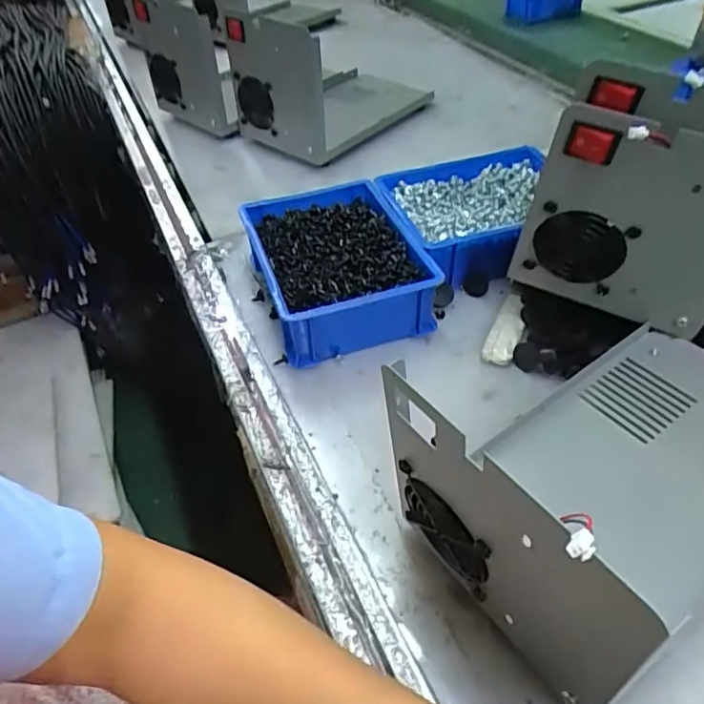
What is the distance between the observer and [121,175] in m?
0.97

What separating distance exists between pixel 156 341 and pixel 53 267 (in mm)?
332

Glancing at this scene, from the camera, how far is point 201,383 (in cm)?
137.7

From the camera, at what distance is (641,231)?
412mm

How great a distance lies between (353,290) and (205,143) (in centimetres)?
43.5

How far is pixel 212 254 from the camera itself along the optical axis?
626 mm

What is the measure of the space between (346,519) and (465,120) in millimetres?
714

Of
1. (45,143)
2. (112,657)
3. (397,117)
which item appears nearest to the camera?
(112,657)

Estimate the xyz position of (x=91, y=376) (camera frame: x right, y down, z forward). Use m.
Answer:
(-0.529, 0.049, 1.163)

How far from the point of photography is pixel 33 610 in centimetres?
24.9

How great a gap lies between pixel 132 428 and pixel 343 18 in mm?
1031

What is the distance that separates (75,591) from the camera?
0.27 m

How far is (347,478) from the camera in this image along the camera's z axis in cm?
42.5

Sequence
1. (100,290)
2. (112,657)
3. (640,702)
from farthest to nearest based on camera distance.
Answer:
(100,290) > (640,702) > (112,657)

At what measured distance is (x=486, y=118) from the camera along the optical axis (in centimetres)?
91.5

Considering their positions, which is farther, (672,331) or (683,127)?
(672,331)

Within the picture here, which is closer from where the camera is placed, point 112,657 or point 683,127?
point 112,657

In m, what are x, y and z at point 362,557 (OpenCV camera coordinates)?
(0.007, 0.137, 0.382)

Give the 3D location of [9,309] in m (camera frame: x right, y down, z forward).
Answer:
(-0.736, -0.091, 1.232)

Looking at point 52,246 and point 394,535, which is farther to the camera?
point 52,246

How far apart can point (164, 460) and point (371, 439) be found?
1.13m

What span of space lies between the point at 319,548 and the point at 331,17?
3.340 ft

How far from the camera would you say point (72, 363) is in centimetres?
115.6
